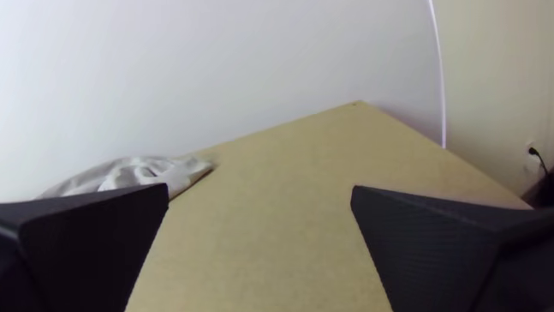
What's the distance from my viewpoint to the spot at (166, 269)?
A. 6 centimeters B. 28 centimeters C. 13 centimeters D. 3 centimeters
B
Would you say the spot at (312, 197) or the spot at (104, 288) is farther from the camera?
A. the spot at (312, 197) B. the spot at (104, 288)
A
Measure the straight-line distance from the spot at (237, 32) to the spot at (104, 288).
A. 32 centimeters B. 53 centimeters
B
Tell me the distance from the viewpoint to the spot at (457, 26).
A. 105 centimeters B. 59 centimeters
B
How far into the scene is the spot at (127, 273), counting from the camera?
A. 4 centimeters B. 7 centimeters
B
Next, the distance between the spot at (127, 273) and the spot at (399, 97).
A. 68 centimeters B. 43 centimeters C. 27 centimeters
A
